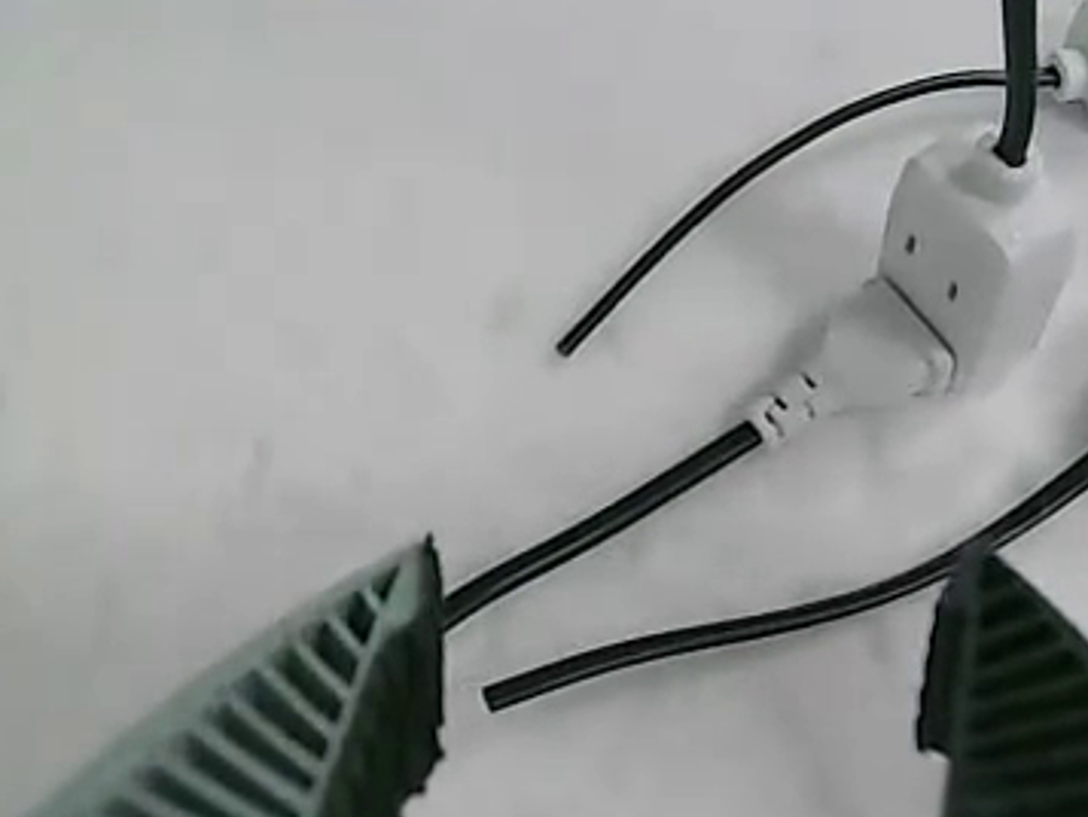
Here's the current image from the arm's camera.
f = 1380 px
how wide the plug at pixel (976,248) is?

3.1 cm

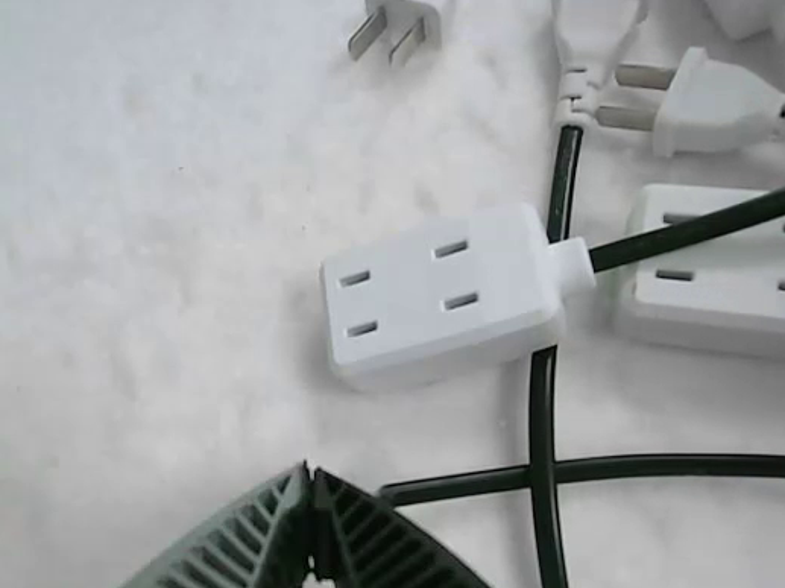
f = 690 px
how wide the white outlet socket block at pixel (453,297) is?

3.1 cm

